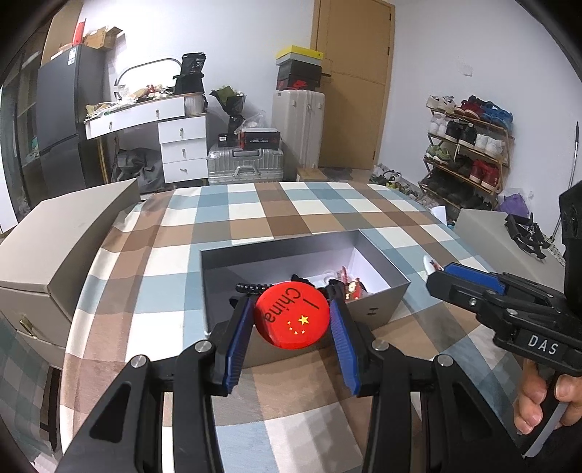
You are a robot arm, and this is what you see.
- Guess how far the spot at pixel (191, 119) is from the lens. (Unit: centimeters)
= 120.1
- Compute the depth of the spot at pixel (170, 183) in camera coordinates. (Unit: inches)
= 56.1
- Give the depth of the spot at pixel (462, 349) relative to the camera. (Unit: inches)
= 7.4
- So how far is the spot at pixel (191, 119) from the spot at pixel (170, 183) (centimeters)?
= 49.7
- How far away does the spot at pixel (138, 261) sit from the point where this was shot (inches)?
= 10.6
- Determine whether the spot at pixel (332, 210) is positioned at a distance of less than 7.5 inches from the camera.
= Nope
